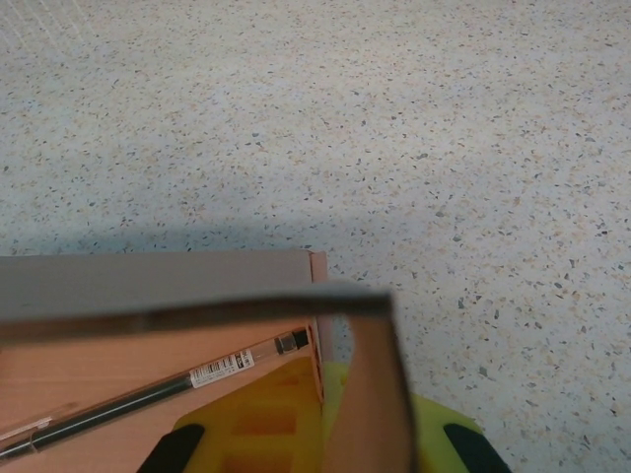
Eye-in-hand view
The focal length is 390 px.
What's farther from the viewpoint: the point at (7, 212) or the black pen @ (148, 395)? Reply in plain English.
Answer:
Of the point at (7, 212) and the black pen @ (148, 395), the one farther from the camera is the point at (7, 212).
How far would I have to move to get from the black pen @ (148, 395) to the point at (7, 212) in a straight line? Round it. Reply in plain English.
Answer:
Measured point to point, the black pen @ (148, 395) and the point at (7, 212) are 16 cm apart.
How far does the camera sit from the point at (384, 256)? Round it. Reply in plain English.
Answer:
The camera is separated from the point at (384, 256) by 20 cm.
